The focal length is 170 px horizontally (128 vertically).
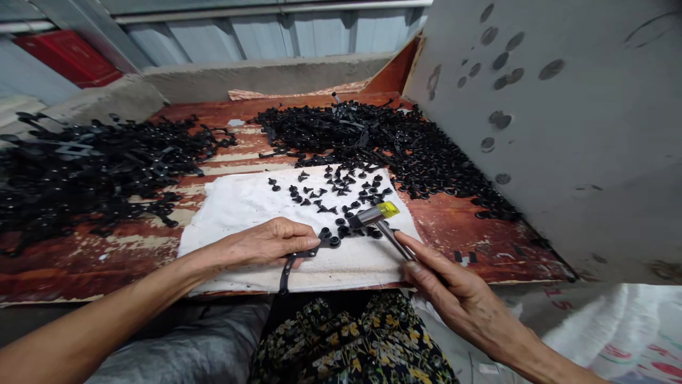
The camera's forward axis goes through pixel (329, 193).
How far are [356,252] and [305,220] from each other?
0.097 m

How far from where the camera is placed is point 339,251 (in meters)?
0.233

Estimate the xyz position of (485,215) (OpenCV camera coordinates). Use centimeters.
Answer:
(25.7, 4.9, 27.3)

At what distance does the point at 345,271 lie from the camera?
8.72 inches

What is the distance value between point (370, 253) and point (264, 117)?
0.566 metres

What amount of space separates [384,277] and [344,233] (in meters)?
0.089

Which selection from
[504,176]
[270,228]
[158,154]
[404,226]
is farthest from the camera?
[158,154]

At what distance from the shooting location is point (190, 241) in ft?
0.807

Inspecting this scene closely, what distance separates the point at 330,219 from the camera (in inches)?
10.48

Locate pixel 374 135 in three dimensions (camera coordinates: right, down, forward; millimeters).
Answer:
(102, -175, 378)

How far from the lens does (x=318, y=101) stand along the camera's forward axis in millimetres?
603

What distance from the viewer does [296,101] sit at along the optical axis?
0.615 metres

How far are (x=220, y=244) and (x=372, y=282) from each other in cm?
19.3

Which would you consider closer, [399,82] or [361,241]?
[361,241]

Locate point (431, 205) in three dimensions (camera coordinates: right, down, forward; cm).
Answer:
(18.1, 2.9, 29.4)

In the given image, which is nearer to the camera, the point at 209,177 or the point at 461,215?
the point at 461,215

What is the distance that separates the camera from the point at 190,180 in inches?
14.61

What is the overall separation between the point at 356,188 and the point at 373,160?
98mm

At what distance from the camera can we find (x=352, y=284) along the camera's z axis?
0.218m

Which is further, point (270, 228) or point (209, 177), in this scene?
point (209, 177)

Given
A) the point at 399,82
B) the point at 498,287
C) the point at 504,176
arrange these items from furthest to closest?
the point at 399,82, the point at 498,287, the point at 504,176

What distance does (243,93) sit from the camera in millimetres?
627

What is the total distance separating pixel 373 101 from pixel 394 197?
520 millimetres
